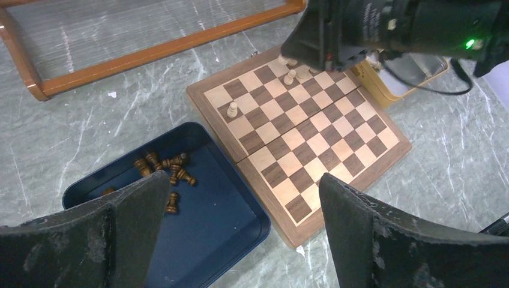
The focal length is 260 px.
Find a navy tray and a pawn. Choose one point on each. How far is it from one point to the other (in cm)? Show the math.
Navy tray: at (219, 226), depth ≈ 36.3 cm
Pawn: at (182, 175), depth ≈ 36.6 cm
Difference in the image plane ≈ 8.9 cm
Depth difference = 36.6 - 36.3 = 0.3 cm
Straight-line distance = √(difference in the image plane² + depth difference²) = √(8.9² + 0.3²) = 8.9 cm
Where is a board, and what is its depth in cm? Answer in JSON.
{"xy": [310, 128], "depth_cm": 42.4}
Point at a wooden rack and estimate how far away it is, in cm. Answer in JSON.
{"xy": [43, 89], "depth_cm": 35.3}
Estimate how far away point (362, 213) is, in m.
0.09
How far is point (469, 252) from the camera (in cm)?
4.6
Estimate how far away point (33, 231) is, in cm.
6.1
